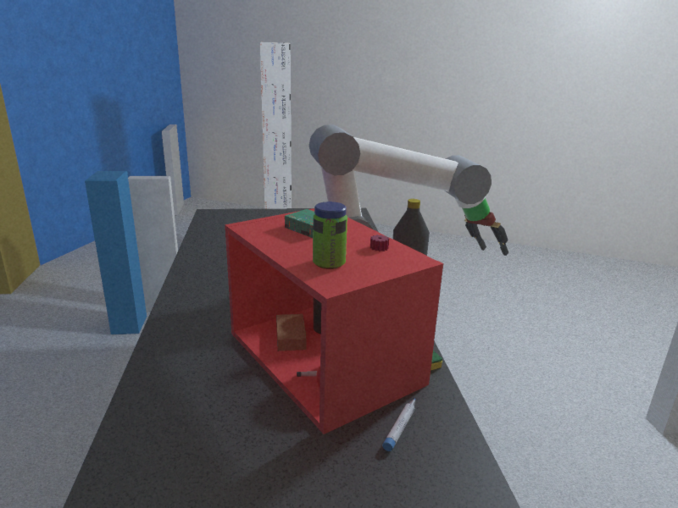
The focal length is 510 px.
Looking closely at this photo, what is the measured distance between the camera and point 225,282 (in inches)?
58.30

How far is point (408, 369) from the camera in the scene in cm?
101.3

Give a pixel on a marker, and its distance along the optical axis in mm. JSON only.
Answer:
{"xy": [399, 426], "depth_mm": 929}

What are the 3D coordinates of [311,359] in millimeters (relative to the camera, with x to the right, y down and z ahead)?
(-60, 230, 1118)

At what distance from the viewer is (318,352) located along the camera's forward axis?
3.748 feet

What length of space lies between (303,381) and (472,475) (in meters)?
0.37

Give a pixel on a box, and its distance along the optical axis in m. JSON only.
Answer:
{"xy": [291, 333], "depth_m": 1.157}

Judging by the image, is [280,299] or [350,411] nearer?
[350,411]

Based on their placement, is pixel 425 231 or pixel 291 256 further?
pixel 425 231

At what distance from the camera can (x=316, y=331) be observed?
121.9 cm

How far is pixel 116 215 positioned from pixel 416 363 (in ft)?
5.86

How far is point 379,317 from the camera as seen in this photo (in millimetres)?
909

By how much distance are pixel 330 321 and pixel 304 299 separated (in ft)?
1.54

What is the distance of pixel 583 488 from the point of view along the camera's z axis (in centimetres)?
176.1

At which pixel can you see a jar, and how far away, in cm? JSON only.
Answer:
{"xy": [330, 234], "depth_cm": 89.2}

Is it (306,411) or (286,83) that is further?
(286,83)

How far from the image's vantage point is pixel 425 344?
1.01m

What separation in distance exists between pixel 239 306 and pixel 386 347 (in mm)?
409

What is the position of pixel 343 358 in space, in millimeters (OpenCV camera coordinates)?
(8, 182, 892)

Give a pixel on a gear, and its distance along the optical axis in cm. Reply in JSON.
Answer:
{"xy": [379, 243], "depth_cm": 100.2}

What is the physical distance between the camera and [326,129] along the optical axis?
1276mm
